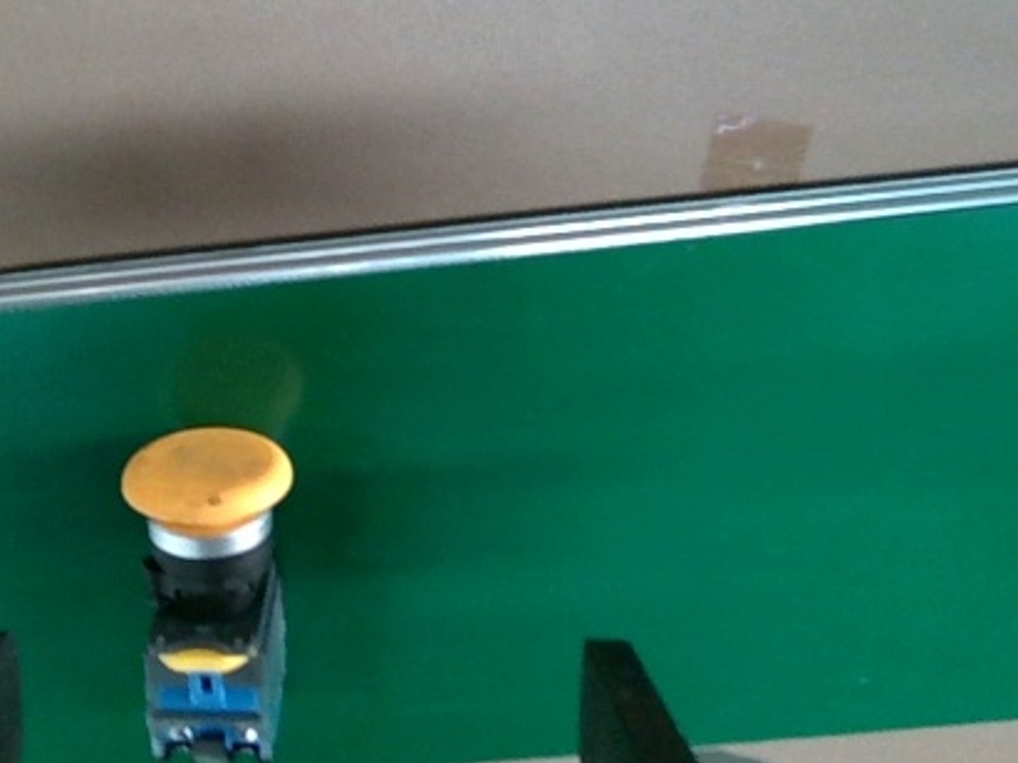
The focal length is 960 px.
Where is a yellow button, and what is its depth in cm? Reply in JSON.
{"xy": [204, 479], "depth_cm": 22.2}
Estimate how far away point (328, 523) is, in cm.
24.7
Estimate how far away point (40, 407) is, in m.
0.235
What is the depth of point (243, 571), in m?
0.222
